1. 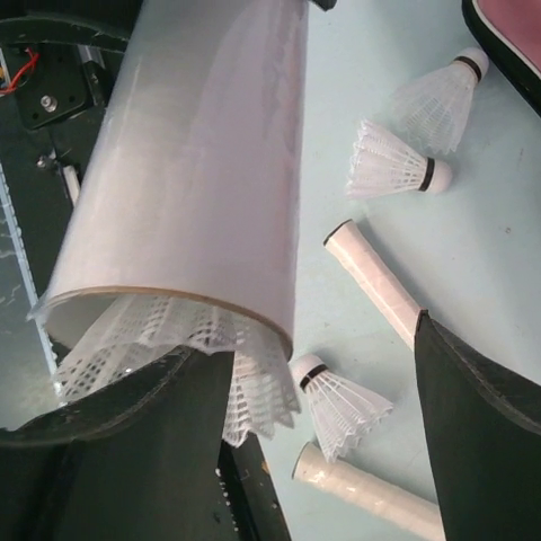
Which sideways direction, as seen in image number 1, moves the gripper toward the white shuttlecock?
right
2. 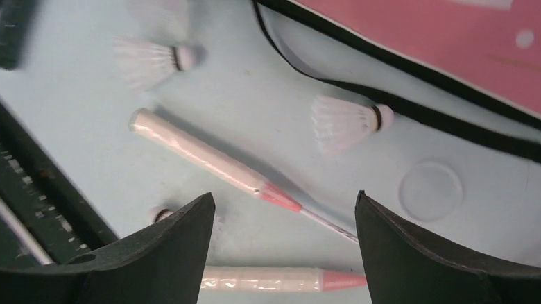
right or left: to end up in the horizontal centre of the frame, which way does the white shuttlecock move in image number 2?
right
